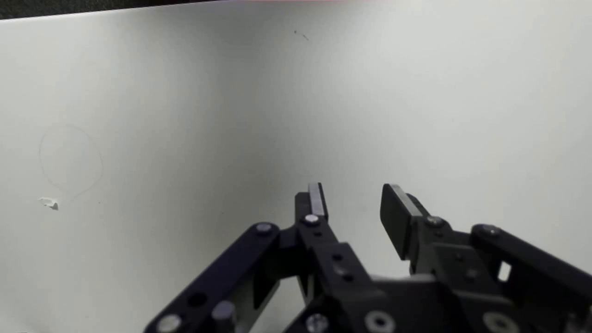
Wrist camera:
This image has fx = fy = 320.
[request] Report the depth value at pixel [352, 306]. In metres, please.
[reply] 0.076m
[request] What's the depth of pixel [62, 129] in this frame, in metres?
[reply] 0.401m
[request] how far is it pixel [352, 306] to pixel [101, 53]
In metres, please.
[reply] 0.414m
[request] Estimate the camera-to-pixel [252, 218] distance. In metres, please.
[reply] 0.446m
